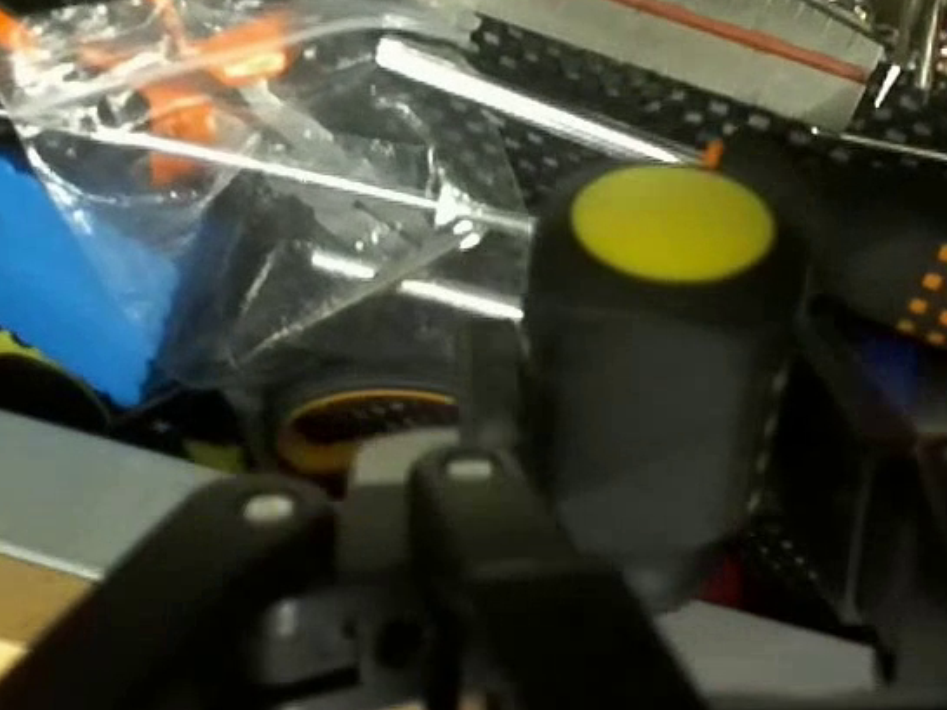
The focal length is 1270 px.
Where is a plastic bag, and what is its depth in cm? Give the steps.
Position in the image: (237, 151)
Opposite edges: (53, 200), (507, 167)
Size in the image = √((507 - 53)² + (200 - 167)²) = 455 px
True size ≈ 11.1 cm
Depth = focal length · true size / size in the image = 1270 · 11.1 / 455 = 31.0 cm
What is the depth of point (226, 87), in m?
0.307
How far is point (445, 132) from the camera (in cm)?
31.1
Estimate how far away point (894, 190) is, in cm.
27.8
